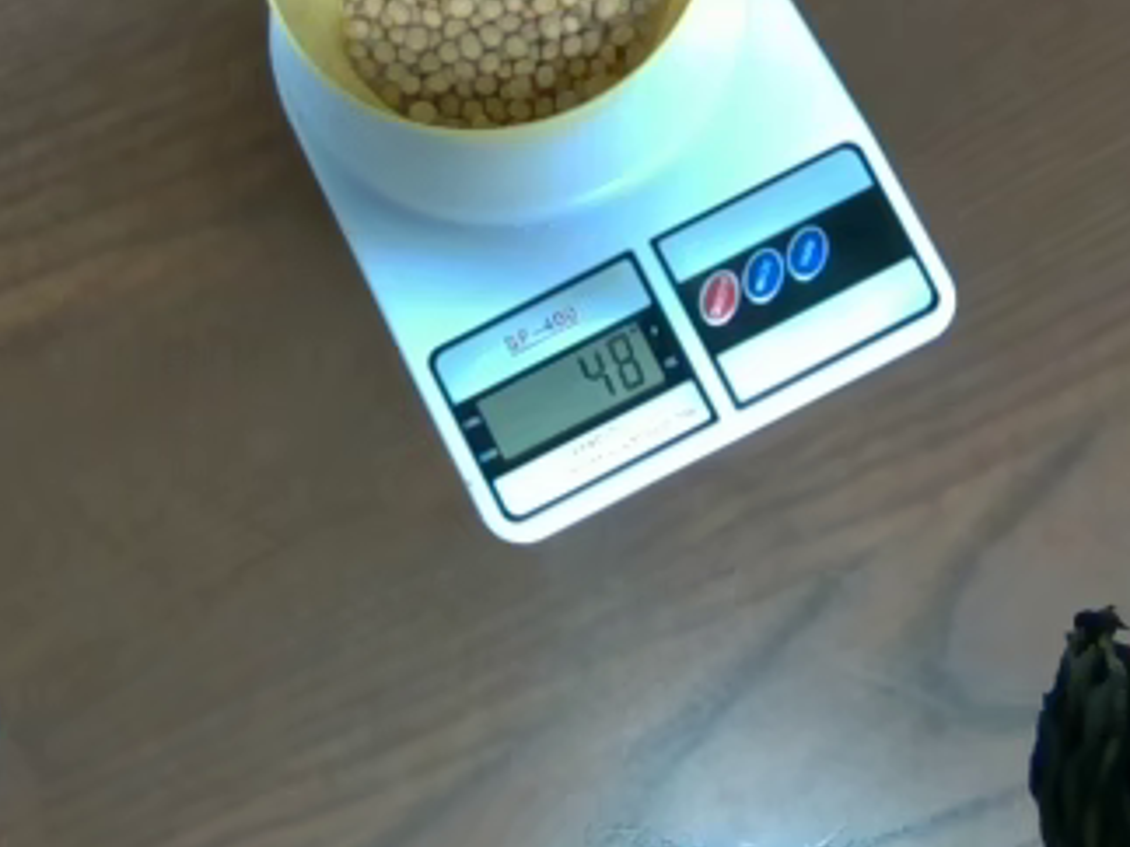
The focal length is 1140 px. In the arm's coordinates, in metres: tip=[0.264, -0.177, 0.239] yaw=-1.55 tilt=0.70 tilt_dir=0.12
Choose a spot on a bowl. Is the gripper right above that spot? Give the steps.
Bowl: pixel (530, 169)
Going straight down, the gripper lands at: (579, 617)
Offset right in the picture ≈ -0.012 m
Offset up in the picture ≈ 0.118 m
Picture right, in the arm's axes = (cos(yaw), sin(yaw)) = (cos(-1.55), sin(-1.55)) = (0.021, -1.000)
Picture up, in the arm's axes = (-sin(yaw), cos(yaw)) = (1.000, 0.021)
Move = offset right × picture right + offset up × picture up = -0.012 × (0.021, -1.000) + 0.118 × (1.000, 0.021) = (0.118, 0.014) m
Target = tip + move = (0.264, -0.177) + (0.118, 0.014) = (0.382, -0.163) m
Distance to move = √(0.118² + 0.014²) = 0.119 m
Lined up (within 0.02 m)? 0.119 ≥ 0.02, so no
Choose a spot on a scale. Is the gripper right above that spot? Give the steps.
Scale: pixel (617, 334)
Going straight down, the gripper lands at: (579, 617)
Offset right in the picture ≈ 0.012 m
Offset up in the picture ≈ 0.080 m
Picture right, in the arm's axes = (cos(yaw), sin(yaw)) = (cos(-1.55), sin(-1.55)) = (0.021, -1.000)
Picture up, in the arm's axes = (-sin(yaw), cos(yaw)) = (1.000, 0.021)
Move = offset right × picture right + offset up × picture up = 0.012 × (0.021, -1.000) + 0.080 × (1.000, 0.021) = (0.080, -0.010) m
Target = tip + move = (0.264, -0.177) + (0.080, -0.010) = (0.344, -0.187) m
Distance to move = √(0.080² + (-0.010)²) = 0.081 m
Lined up (within 0.02 m)? 0.081 ≥ 0.02, so no
